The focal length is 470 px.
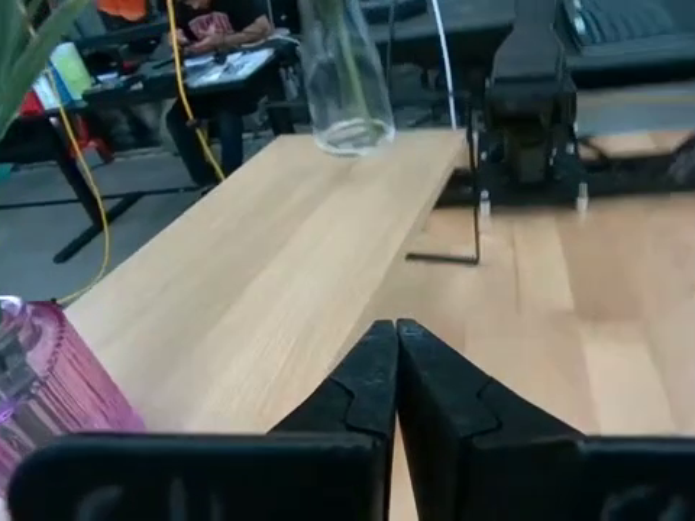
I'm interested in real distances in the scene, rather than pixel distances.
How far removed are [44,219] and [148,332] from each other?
356.4 centimetres

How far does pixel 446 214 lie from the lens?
579mm

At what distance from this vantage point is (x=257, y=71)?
1.789 meters

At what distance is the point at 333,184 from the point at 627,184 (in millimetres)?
359

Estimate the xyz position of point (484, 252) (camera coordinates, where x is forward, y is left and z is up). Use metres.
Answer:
(0.505, -0.148, 0.008)

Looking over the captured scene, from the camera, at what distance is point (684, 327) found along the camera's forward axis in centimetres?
36.9

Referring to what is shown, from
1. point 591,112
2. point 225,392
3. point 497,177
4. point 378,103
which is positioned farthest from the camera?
point 591,112

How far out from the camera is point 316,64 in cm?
31.1

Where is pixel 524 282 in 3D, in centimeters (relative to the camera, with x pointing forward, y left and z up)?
(45.3, -17.2, -2.2)

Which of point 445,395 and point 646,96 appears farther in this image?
point 646,96

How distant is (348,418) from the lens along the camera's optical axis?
63 millimetres

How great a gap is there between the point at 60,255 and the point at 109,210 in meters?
0.493

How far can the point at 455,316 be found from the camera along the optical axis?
436mm

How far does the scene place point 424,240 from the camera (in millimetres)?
546

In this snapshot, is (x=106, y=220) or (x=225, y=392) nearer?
(x=225, y=392)

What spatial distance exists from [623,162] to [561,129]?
10.6 cm

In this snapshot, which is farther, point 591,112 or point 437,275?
point 591,112

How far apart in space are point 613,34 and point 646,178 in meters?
0.416

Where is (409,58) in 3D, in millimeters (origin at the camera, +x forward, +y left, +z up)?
(854, -112, 368)

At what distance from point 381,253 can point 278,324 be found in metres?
0.076

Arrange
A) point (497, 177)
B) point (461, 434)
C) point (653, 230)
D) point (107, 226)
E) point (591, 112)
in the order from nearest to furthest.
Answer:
point (461, 434), point (653, 230), point (497, 177), point (591, 112), point (107, 226)

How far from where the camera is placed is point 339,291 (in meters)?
0.261

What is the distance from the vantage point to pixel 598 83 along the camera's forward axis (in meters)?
0.759
